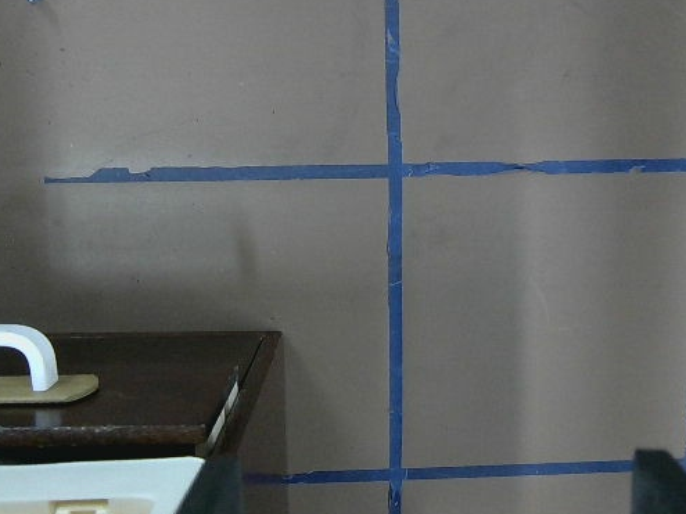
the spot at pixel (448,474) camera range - 51.0cm
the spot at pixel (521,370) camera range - 49.2cm
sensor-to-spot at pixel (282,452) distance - 49.9cm
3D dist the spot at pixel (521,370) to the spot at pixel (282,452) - 19.3cm
